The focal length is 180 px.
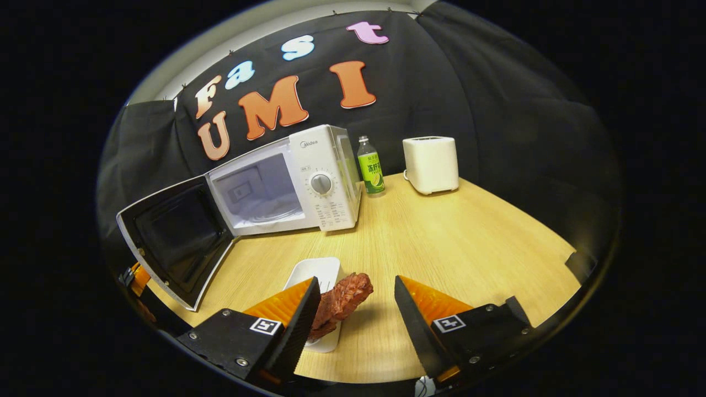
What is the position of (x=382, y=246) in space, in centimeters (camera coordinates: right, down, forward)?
(5.0, 9.0, 30.9)

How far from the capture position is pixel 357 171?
0.595 metres

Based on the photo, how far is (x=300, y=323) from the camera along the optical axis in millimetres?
79

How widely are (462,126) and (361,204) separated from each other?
658 millimetres

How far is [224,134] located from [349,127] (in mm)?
713

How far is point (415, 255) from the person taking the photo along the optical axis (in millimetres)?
261

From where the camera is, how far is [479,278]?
0.171 metres

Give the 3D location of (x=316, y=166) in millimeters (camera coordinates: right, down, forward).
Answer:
(-74, -79, 324)

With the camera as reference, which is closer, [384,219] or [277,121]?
[384,219]

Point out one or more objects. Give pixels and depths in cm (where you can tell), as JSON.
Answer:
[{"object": "table", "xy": [452, 242], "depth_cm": 25.9}, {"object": "green bottle", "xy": [370, 165], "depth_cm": 50.7}, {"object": "microwave door", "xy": [176, 237]}, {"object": "white toaster", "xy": [431, 164], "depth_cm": 40.4}, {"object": "white tray", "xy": [315, 273]}, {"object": "microwave oven", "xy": [309, 179], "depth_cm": 33.6}]

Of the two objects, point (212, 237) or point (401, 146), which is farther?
point (401, 146)

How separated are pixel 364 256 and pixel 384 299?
0.107 meters

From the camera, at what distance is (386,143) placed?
28.59 inches

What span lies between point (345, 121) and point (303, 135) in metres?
0.471

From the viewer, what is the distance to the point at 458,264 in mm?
211

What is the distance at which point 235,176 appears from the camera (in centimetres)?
40.1

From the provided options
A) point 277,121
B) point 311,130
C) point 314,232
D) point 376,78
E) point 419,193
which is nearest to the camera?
point 311,130

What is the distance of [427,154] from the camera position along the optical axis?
396mm
